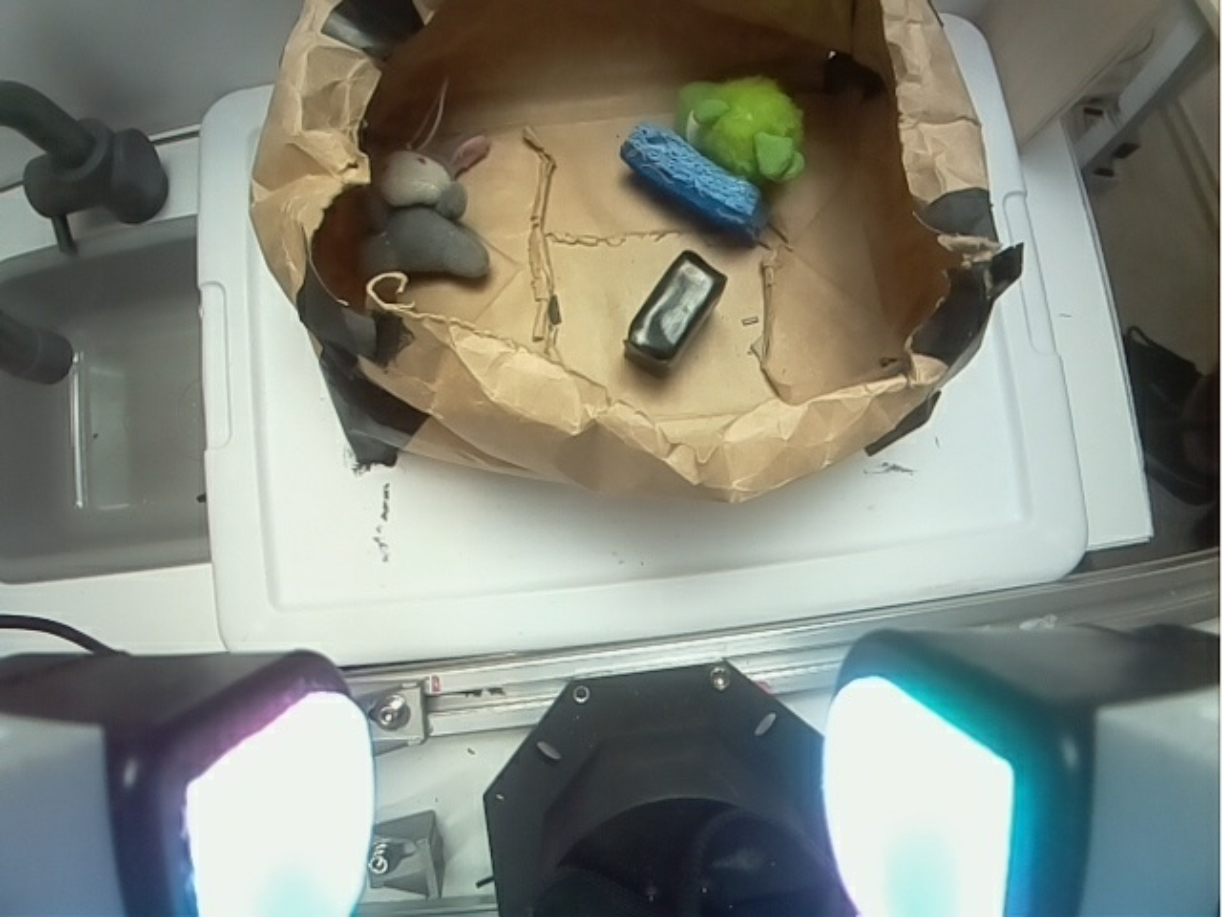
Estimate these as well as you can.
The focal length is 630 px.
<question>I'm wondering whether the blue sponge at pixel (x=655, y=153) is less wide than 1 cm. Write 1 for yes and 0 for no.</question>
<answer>0</answer>
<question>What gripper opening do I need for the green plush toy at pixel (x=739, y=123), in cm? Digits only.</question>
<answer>5.0</answer>
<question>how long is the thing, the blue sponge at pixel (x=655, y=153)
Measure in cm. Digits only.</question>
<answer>7.3</answer>
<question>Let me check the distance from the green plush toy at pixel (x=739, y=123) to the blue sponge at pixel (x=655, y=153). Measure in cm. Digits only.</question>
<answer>4.0</answer>
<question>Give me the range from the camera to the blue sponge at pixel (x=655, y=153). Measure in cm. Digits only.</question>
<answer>28.1</answer>
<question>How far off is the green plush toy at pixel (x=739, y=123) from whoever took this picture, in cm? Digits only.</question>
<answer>25.8</answer>
